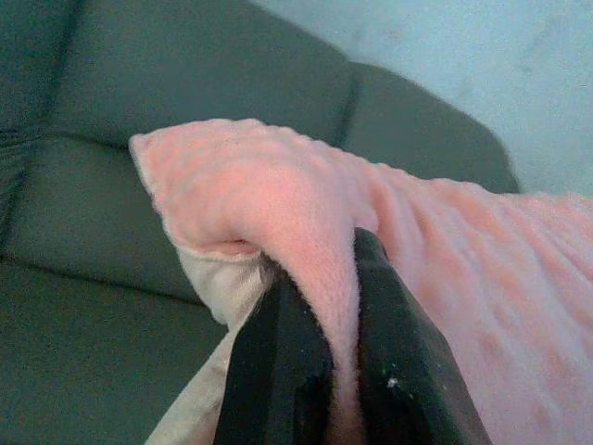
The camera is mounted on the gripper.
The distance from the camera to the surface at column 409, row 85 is 0.810 meters.
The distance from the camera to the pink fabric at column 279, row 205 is 0.072 meters.
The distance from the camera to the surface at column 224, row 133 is 0.147 meters.
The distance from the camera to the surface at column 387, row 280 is 0.068 meters.
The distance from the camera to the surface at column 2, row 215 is 0.490 meters.
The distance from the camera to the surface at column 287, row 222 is 0.069 meters.
